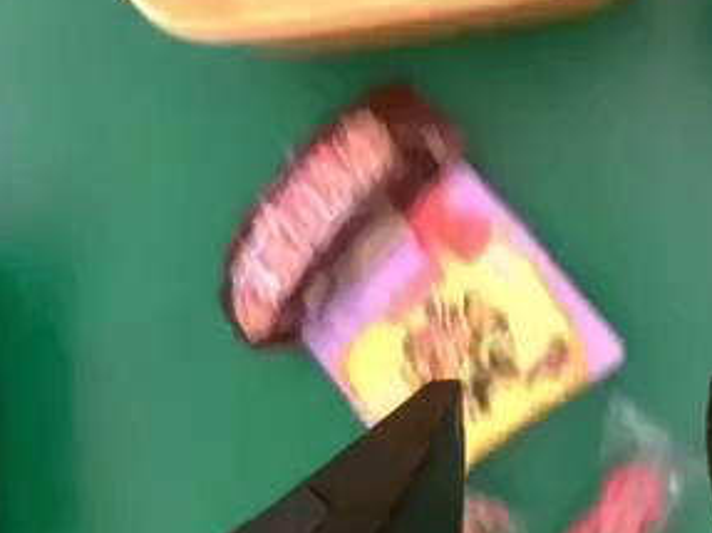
The yellow-purple packet seen at x=462, y=330 appears at a camera distance of 0.255 m.
Checking the brown bar seen at x=311, y=221 against the spot at pixel x=105, y=169, the one with less depth is the brown bar seen at x=311, y=221.
The estimated distance from the yellow-purple packet seen at x=462, y=330 to the spot at pixel x=115, y=40 is 0.155 m.
Looking through the camera, the spot at pixel x=31, y=28 is about 0.302 m away.
Of the spot at pixel x=115, y=40 and the spot at pixel x=331, y=167, the more distant from the viewpoint is the spot at pixel x=115, y=40.
The 3D distance between the spot at pixel x=31, y=28 and the brown bar seen at x=311, y=221 comes to 0.129 m.
